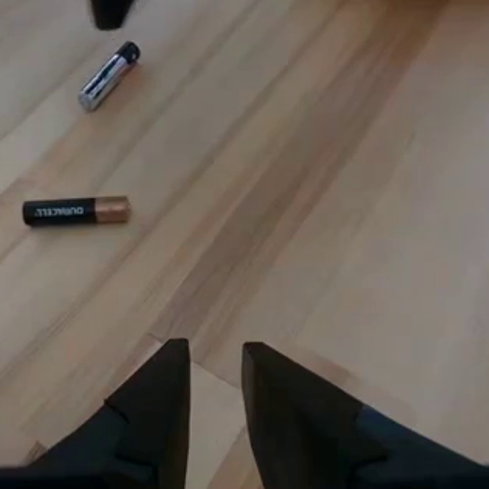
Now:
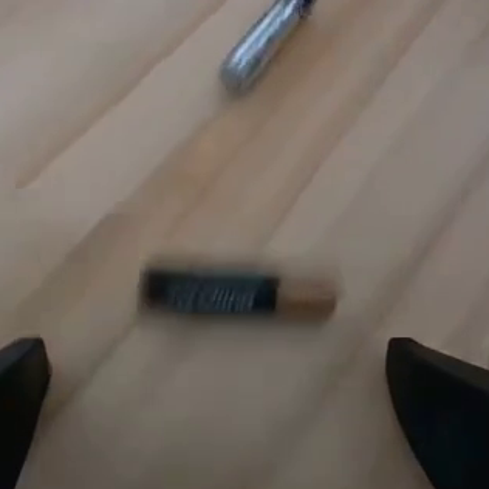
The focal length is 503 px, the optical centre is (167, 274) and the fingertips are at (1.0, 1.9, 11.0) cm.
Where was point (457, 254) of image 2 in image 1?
[198, 191]
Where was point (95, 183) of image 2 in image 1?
[6, 166]
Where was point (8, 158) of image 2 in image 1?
out of view
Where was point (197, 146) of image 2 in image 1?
[65, 140]
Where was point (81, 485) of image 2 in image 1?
out of view
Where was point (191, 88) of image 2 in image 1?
[64, 108]
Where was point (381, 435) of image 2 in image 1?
[146, 286]
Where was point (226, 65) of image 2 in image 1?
[80, 93]
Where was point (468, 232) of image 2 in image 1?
[206, 180]
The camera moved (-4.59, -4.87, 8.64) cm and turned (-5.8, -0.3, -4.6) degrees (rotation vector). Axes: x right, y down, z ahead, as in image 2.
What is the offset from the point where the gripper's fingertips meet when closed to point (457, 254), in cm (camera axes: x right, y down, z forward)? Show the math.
In image 1: (198, 191)
Lens distortion: small
Corrected for the turn = (198, 191) rotated by (5.8, 0.3, 4.6) degrees = (210, 141)
Parallax in x = 210 − 457 = -247 px
Pixels from centre = 210 − 167 = 43 px
Depth = (focal length × move right − pixels from centre × move ahead) ÷ parallax = (503 × (-4.59) − 43 × 8.64) ÷ (-247) = (-2308.77 − 371.52) ÷ (-247) = -2680.29 ÷ (-247) = 10.9 cm
Right of the camera = (x − centre x) × depth ÷ focal length = (457 − 167) × 10.9 ÷ 503 = 6.3 cm
Down from the camera = (y − centre y) × depth ÷ focal length = (254 − 274) × 10.9 ÷ 503 = -0.4 cm
From the fingertips = (right, down, depth) − fingertips = (6.3, -0.4, 10.9) − (1.0, 1.9, 11.0) = (5.3, -2.3, -0.1) cm
Would the fingertips close on that exact spot? no
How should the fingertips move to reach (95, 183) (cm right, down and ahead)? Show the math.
In image 1: (6, 166)
Lens distortion: small
Corrected for the turn = (6, 166) rotated by (5.8, 0.3, 4.6) degrees = (16, 99)
Parallax in y = 99 − 183 = -84 px
Pixels from centre = 99 − 274 = -175 px
Depth = (focal length × move down − pixels from centre × move ahead) ÷ parallax = (503 × (-4.87) − (-175) × 8.64) ÷ (-84) = (-2449.61 − (-1512)) ÷ (-84) = -937.61 ÷ (-84) = 11.2 cm
Right of the camera = (x − centre x) × depth ÷ focal length = (95 − 167) × 11.2 ÷ 503 = -1.6 cm
Down from the camera = (y − centre y) × depth ÷ focal length = (183 − 274) × 11.2 ÷ 503 = -2.0 cm
From the fingertips = (right, down, depth) − fingertips = (-1.6, -2.0, 11.2) − (1.0, 1.9, 11.0) = (-2.6, -3.9, 0.2) cm
Would the fingertips close on that exact spot? no
